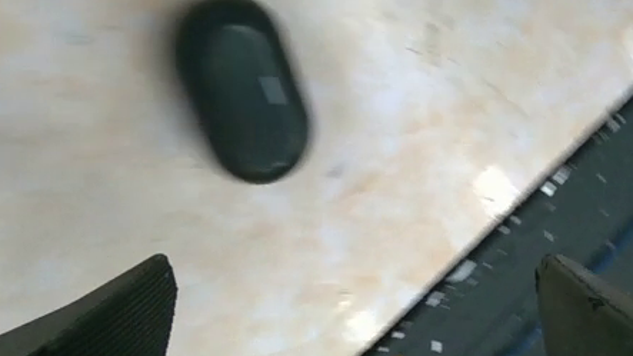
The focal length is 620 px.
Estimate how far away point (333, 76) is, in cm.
23.7
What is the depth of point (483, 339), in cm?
31.3
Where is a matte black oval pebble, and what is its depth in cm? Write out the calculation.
Position in the image: (232, 62)
Edges: (194, 109), (290, 67)
Span in the image = sqrt((290 - 194)**2 + (109 - 67)**2) = 105 px
Physical span ~ 3.4 cm
Depth = focal length * physical span / span in the image = 620 * 3.4 / 105 = 20.1 cm
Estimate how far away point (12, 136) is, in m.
0.199
